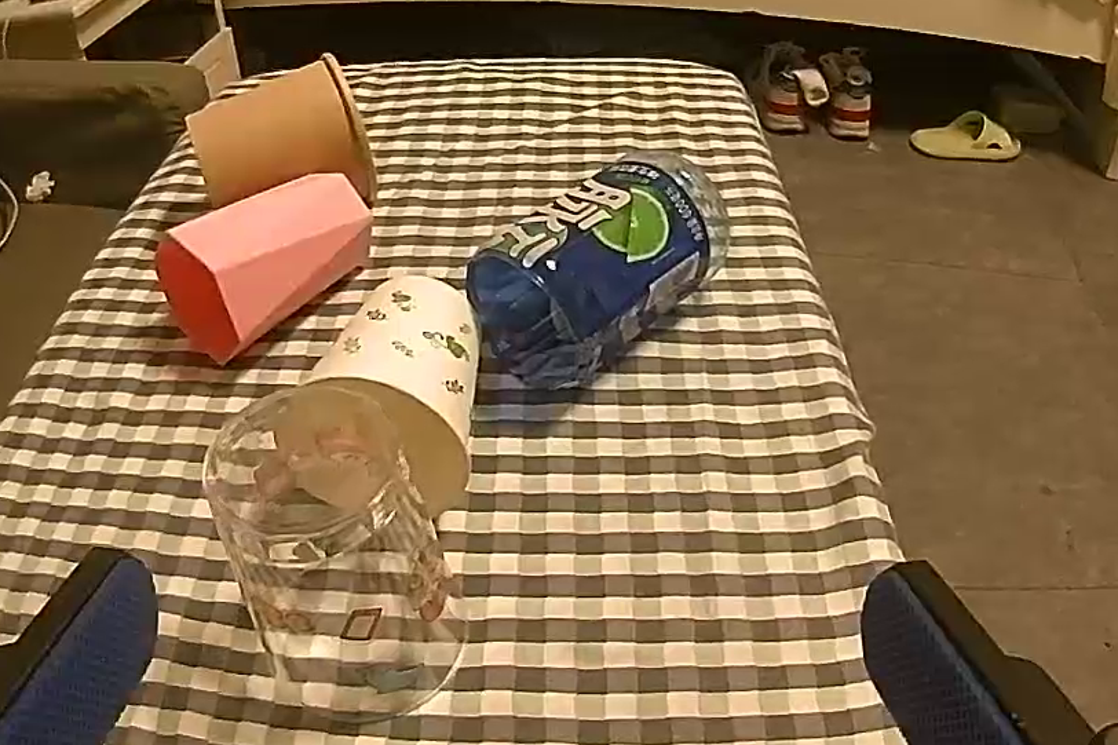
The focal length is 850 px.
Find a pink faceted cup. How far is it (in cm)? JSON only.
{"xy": [265, 278], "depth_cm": 36.7}
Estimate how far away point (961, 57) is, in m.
1.651
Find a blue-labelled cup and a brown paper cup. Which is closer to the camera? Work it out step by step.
Blue-labelled cup: at (602, 263), depth ≈ 33.9 cm
Brown paper cup: at (278, 134), depth ≈ 42.0 cm
Compare the depths: 33.9 < 42.0
Closer: blue-labelled cup
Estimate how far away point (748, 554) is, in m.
0.296
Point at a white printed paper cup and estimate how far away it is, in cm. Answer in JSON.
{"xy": [405, 361], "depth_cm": 29.4}
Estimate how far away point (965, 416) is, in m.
0.999
